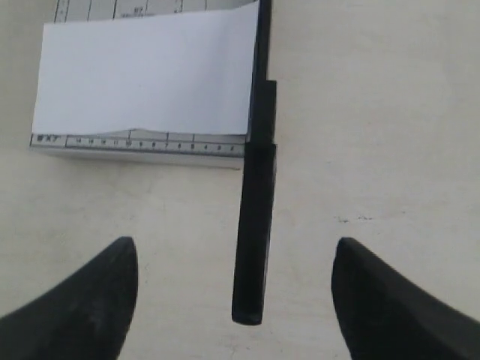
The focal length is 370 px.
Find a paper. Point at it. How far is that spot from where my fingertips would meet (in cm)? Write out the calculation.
Where the fingertips would meet: at (236, 264), depth ≈ 12.1 cm
Paper: at (163, 73), depth ≈ 29.1 cm
Ahead = object depth - fingertip depth = 29.1 - 12.1 = 17.0 cm
Right of the fingertips ≈ -5.7 cm
Down from the fingertips ≈ -10.2 cm
Distance = sqrt(ahead^2 + right^2 + down^2) = sqrt(17.0^2 + (-5.7)^2 + (-10.2)^2) = 20.6 cm
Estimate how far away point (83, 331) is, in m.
0.080
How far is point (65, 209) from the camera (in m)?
0.316
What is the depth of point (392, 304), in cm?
8.2
